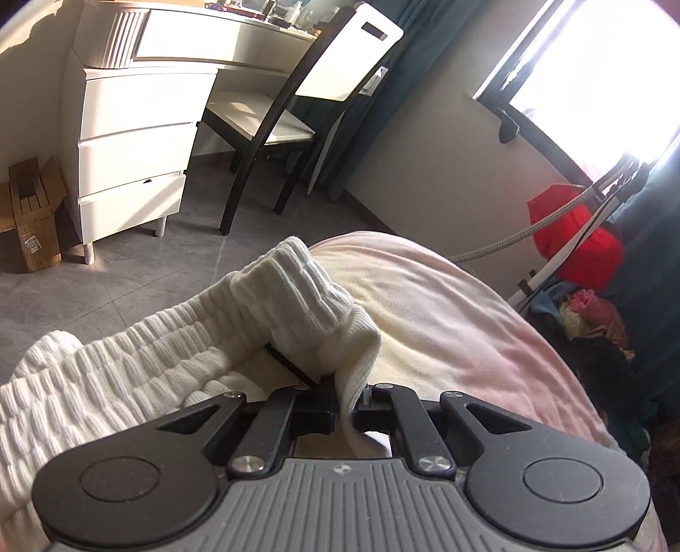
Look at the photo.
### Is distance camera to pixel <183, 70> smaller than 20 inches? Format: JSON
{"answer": false}

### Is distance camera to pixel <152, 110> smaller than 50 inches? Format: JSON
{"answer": true}

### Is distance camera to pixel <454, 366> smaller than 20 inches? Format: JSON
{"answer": true}

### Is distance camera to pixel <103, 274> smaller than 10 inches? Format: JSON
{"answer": false}

